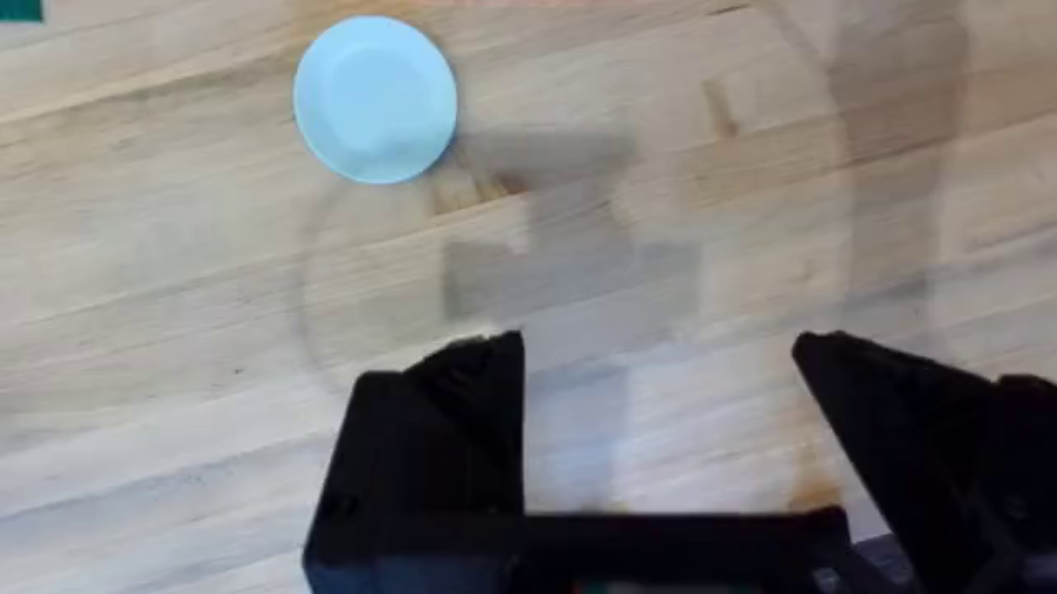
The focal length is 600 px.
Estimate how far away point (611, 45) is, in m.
0.440
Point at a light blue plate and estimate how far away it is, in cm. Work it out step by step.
Position in the image: (375, 96)
Opposite edges: (293, 99), (456, 99)
Apparent size = 456 - 293 = 163 px
True size ≈ 11.5 cm
Depth = focal length * true size / apparent size = 600 * 11.5 / 163 = 42.3 cm
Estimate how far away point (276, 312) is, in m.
0.455
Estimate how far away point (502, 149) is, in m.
0.447
